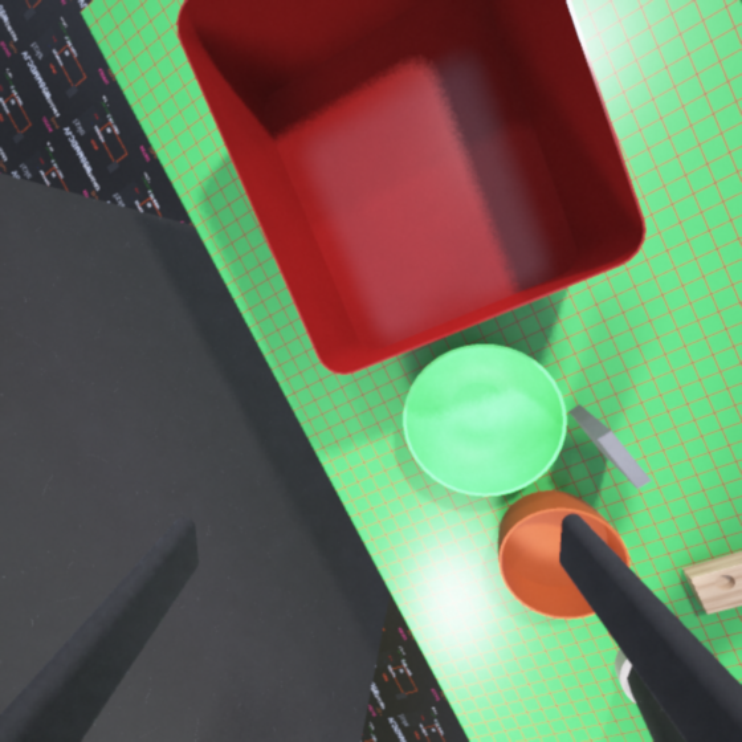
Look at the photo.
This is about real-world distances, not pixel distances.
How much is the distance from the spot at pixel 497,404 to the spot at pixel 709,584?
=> 29.3 centimeters
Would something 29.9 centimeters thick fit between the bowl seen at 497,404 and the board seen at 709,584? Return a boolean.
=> false
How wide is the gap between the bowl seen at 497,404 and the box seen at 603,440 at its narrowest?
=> 1.5 centimeters
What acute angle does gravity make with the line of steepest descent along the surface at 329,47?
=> 0°
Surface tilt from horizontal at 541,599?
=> 85°
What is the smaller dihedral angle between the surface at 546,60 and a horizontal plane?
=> 90°
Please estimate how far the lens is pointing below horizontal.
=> 75°
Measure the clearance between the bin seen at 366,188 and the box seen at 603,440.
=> 13.6 centimeters
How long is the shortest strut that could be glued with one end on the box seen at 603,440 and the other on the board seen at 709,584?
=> 16.3 centimeters
